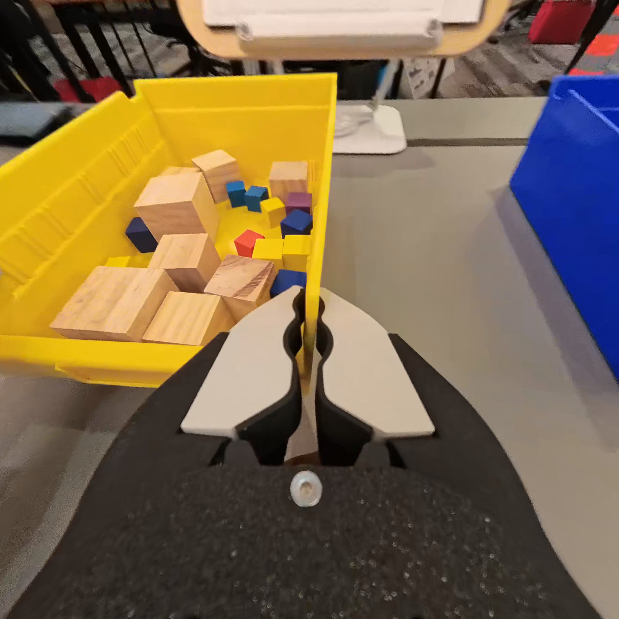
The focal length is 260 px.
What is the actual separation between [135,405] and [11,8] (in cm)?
145.1

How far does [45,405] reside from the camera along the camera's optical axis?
0.648ft

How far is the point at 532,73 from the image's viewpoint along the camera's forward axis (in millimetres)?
2349

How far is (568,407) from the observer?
183 mm

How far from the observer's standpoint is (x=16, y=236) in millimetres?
171

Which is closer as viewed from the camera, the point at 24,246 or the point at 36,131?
the point at 24,246

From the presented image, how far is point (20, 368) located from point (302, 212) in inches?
8.84

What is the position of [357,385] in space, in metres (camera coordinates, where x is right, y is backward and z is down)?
(0.014, -0.075, 0.022)

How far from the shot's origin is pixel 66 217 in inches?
7.92

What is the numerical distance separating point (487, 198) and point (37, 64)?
1657 mm

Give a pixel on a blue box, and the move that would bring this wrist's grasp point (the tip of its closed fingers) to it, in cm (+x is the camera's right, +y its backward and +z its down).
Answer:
(576, 188), offset (23.3, -8.2, -9.5)

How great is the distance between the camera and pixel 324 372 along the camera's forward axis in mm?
79

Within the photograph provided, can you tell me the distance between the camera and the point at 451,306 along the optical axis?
9.19 inches

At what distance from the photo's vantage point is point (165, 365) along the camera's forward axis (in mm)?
133

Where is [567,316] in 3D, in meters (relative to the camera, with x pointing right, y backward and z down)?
(0.222, -0.223, 0.006)

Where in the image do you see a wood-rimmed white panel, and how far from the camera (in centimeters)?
(335, 31), 26.2 centimeters

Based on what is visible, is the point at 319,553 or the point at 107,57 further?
the point at 107,57

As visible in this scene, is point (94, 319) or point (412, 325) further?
point (412, 325)

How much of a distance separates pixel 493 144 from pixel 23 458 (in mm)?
620
